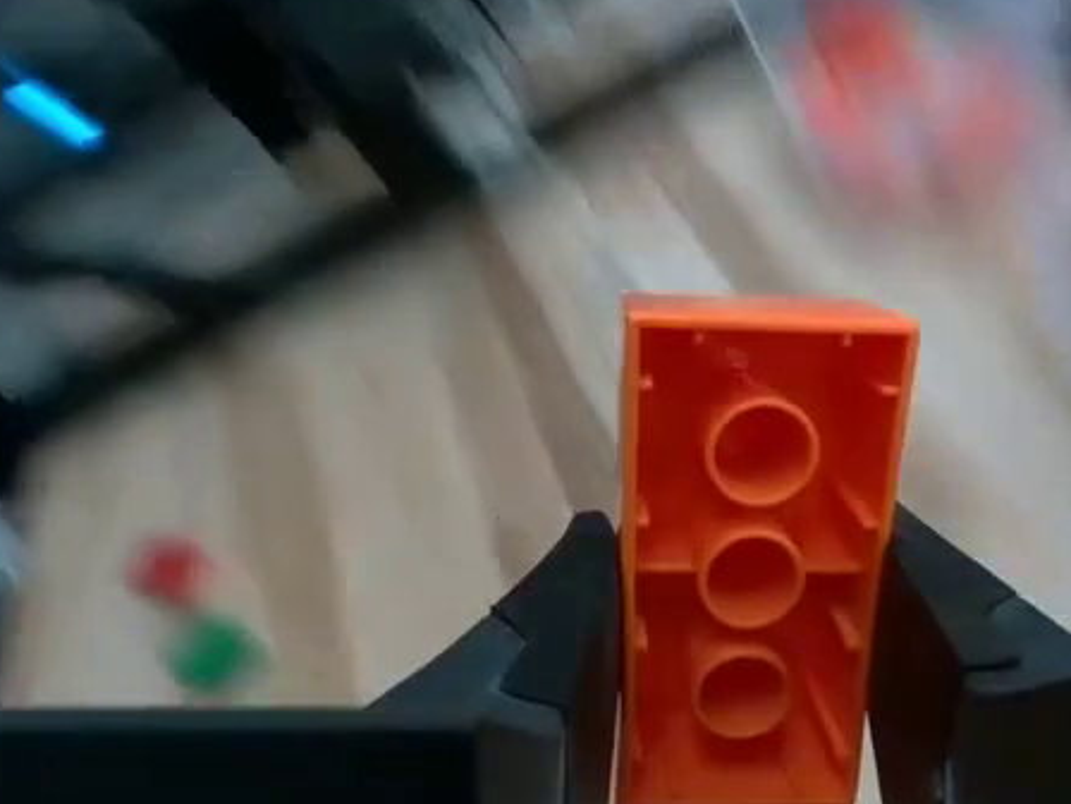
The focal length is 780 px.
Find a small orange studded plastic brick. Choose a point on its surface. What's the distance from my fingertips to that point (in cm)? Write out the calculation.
Where the fingertips would meet: pixel (700, 553), depth ≈ 10.9 cm
Small orange studded plastic brick: pixel (766, 379), depth ≈ 8.8 cm
Forward = object depth − fingertip depth = 8.8 − 10.9 = -2.1 cm
Right of the fingertips ≈ 0.5 cm
Down from the fingertips ≈ -2.3 cm
Straight-line distance = √(forward² + right² + down²) = √((-2.1)² + 0.5² + (-2.3)²) = 3.2 cm
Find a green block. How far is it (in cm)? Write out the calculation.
Pixel: (213, 656)
Opposite edges: (180, 685), (241, 624)
Span in pixels = √((241 − 180)² + (685 − 624)²) = 86 px
Real span ≈ 4.6 cm
Distance = focal length × real span / span in pixels = 780 × 4.6 / 86 = 41.7 cm
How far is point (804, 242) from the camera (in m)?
0.434
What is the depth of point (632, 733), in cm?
9.4
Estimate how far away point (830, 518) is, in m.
0.091
